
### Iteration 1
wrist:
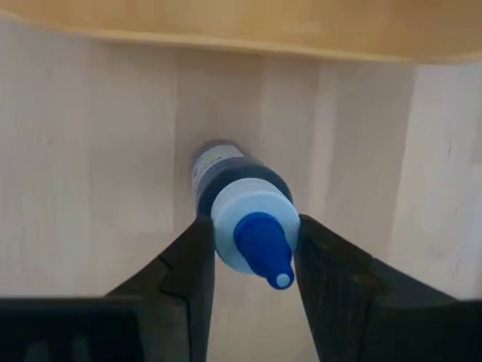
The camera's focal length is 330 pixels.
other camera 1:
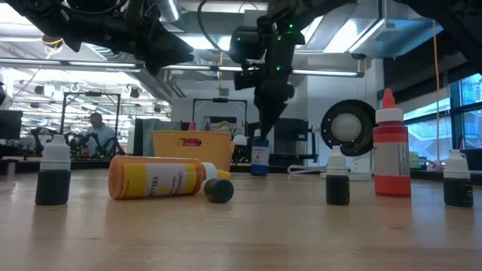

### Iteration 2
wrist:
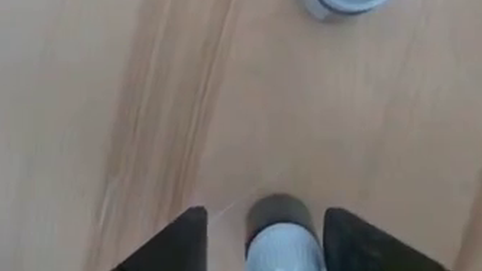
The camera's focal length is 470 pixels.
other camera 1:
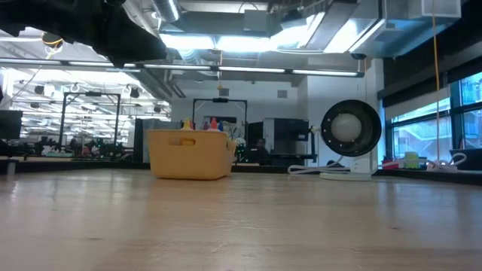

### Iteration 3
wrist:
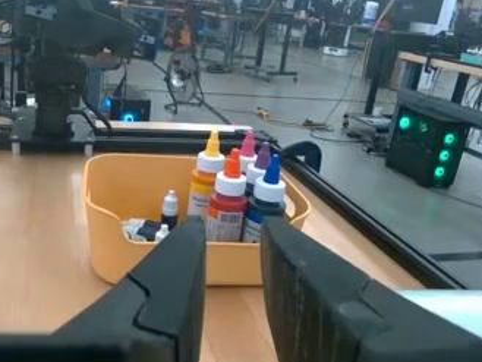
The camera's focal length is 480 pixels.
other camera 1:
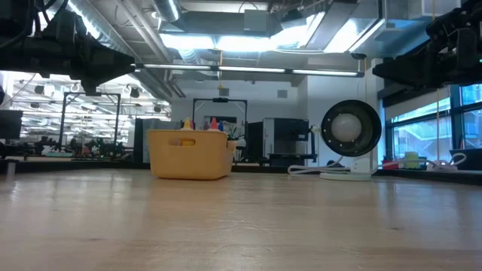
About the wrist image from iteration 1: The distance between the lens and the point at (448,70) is 19.3 cm.
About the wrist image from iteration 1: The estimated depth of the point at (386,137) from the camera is 19.4 cm.
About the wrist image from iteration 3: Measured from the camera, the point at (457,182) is 393.9 cm away.
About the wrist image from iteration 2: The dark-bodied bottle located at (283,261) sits 9.7 cm from the camera.
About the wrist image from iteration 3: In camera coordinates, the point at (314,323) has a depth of 8.0 cm.
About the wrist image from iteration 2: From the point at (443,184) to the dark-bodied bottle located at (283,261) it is 5.3 cm.
